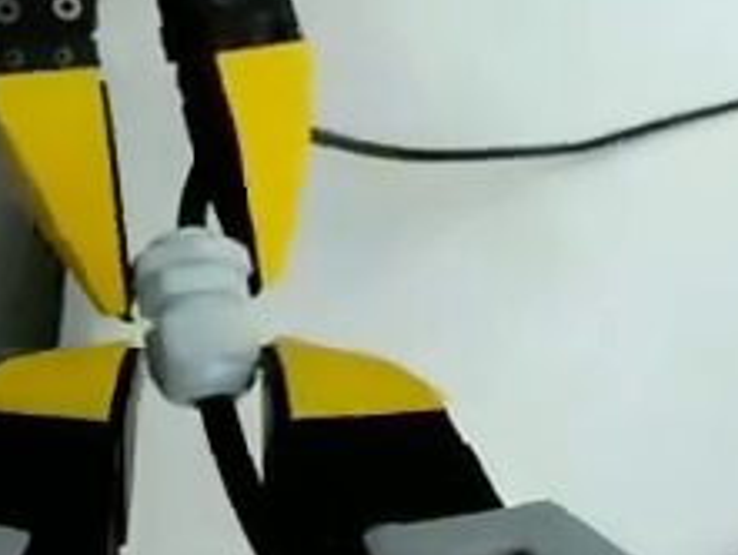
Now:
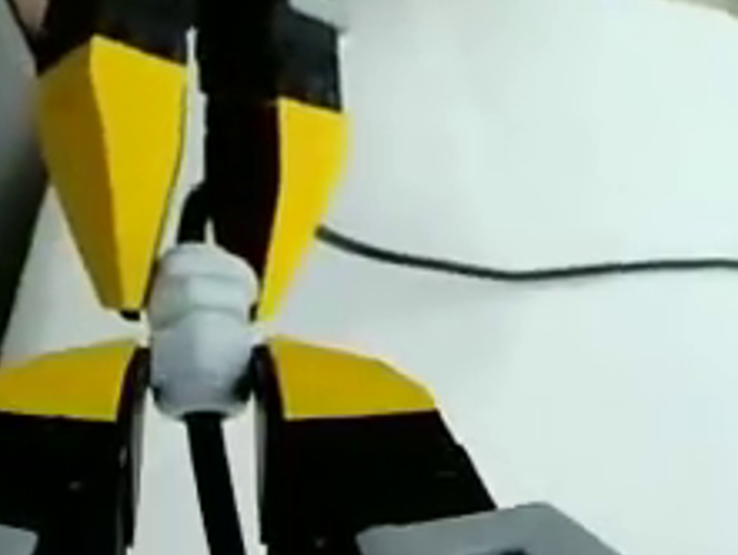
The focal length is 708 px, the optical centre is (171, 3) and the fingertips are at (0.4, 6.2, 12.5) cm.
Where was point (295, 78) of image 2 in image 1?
[235, 24]
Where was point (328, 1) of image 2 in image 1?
out of view
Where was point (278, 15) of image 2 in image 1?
out of view
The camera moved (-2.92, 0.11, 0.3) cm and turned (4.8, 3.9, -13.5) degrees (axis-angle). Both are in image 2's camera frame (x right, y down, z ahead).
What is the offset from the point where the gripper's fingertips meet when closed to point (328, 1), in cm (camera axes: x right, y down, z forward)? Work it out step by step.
Match in image 1: out of view, so can't triangulate
Estimated depth: about 16.4 cm
Right of the camera = (x - centre x) * depth / focal length = (328 - 171) * 16.4 / 708 = 3.6 cm
Down from the camera = (y - centre y) * depth / focal length = (1 - 3) * 16.4 / 708 = 0.0 cm
Offset = (right, down, depth) - fingertips = (3.6, 0.0, 16.4) - (0.4, 6.2, 12.5) = (3.2, -6.2, 3.9) cm
If I closed now, would that point be between the fingertips? no
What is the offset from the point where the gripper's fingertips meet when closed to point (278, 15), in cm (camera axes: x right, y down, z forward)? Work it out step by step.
Match in image 1: out of view, so can't triangulate
Estimated depth: about 15.5 cm
Right of the camera = (x - centre x) * depth / focal length = (278 - 171) * 15.5 / 708 = 2.3 cm
Down from the camera = (y - centre y) * depth / focal length = (15 - 3) * 15.5 / 708 = 0.3 cm
Offset = (right, down, depth) - fingertips = (2.3, 0.3, 15.5) - (0.4, 6.2, 12.5) = (1.9, -5.9, 3.0) cm
If I closed now, would that point be between the fingertips? no
